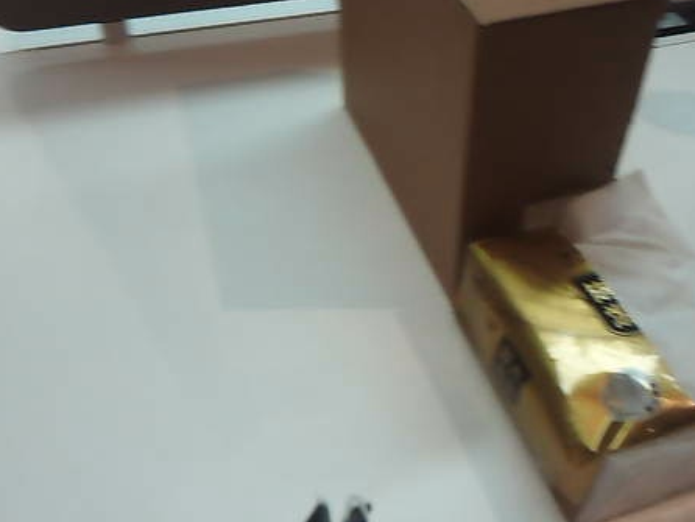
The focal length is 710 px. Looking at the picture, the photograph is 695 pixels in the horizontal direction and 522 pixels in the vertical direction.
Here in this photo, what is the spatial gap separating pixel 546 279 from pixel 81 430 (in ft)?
0.76

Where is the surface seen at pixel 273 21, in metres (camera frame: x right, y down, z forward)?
(-0.070, -0.229, 0.680)

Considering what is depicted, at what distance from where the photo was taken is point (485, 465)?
329mm

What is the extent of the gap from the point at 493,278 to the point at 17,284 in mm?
273

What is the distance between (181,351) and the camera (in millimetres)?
385

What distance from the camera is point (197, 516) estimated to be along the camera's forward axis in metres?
0.32

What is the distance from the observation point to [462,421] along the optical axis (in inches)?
13.68

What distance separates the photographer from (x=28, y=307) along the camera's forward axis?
41.2cm

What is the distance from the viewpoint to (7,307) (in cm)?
41.3

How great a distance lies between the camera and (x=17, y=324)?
40.2 centimetres

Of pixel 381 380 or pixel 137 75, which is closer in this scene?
pixel 381 380

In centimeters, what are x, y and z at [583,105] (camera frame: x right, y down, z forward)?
(11.2, -7.4, 32.7)

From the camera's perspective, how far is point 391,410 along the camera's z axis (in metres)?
0.35

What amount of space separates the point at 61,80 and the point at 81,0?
0.07m

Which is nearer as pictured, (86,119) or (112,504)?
(112,504)

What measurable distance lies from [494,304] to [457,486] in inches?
3.40

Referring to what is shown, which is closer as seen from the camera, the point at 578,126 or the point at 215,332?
the point at 578,126

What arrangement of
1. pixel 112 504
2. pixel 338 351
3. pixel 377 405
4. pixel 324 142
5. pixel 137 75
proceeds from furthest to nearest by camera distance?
pixel 137 75, pixel 324 142, pixel 338 351, pixel 377 405, pixel 112 504

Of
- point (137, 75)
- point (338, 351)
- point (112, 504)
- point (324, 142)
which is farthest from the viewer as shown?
point (137, 75)

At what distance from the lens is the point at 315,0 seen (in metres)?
0.70

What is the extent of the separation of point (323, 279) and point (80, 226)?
0.16 metres

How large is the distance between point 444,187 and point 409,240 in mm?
83

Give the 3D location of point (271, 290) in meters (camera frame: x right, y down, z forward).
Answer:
(-0.044, 0.017, 0.418)
